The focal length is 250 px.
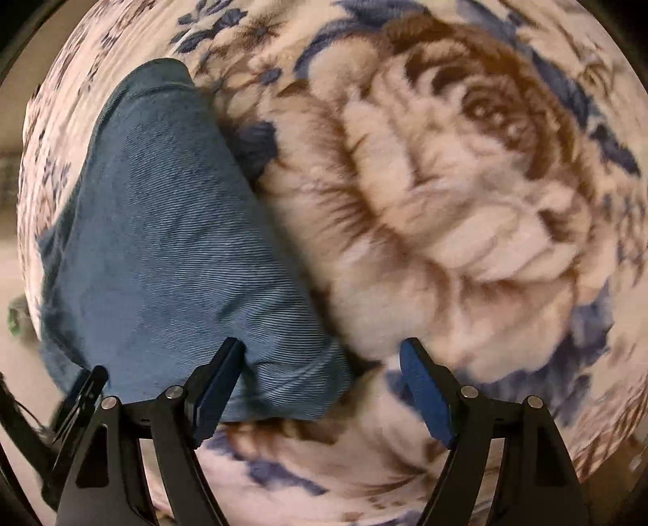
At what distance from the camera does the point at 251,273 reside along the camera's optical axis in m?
0.089

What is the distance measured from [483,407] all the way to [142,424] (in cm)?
10.4

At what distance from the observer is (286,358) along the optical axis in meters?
0.091

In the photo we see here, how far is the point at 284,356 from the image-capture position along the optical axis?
0.091m

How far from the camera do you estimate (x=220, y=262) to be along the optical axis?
0.088 meters

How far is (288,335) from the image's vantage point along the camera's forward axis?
0.298ft

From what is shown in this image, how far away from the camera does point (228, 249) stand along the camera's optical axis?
0.289 ft

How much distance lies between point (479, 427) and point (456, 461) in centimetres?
1.5

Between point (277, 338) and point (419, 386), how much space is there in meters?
0.056

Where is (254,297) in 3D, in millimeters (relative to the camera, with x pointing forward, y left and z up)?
(90, 25, -8)

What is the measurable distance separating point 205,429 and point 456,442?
72 mm

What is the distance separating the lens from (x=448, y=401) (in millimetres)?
62

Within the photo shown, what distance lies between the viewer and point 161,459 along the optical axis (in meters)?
0.037

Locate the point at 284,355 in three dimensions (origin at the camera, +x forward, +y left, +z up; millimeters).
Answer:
(91, 15, -31)

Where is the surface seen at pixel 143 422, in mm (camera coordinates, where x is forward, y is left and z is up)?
(51, 55, -45)

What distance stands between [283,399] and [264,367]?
16mm

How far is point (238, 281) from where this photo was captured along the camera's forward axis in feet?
0.290
